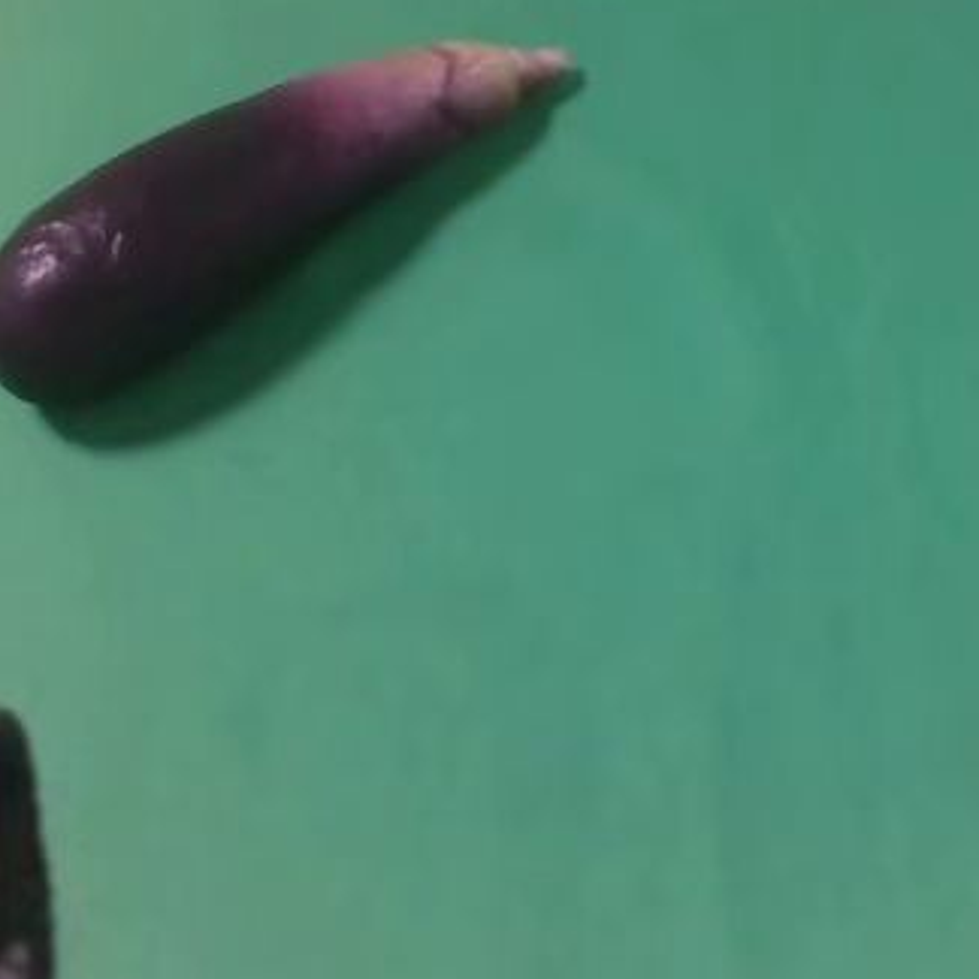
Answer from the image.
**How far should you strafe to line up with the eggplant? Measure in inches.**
4.7 in left

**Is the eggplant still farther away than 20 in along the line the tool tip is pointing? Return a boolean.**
false

